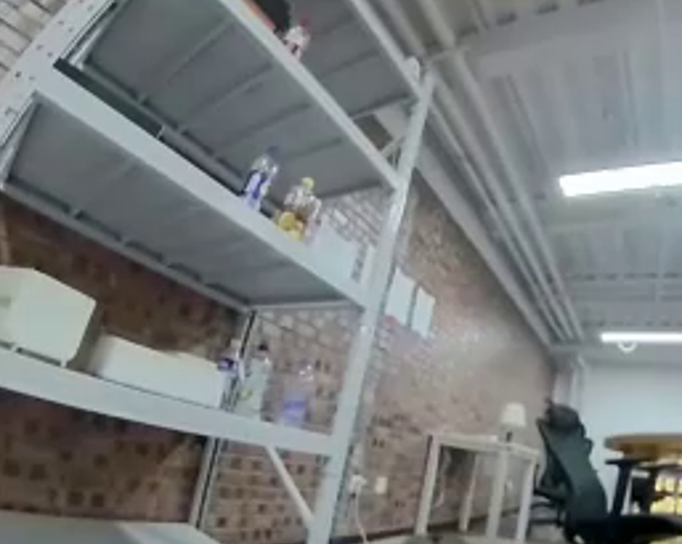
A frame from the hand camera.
[INFO] pixel 364,460 depth value (m): 1.97
[INFO] pixel 115,261 depth (m): 1.21
[INFO] z offset pixel 571,165 from pixel 611,526 (m): 1.58
[INFO] depth at pixel 311,526 (m): 0.93
[INFO] depth to pixel 253,128 (m): 1.24
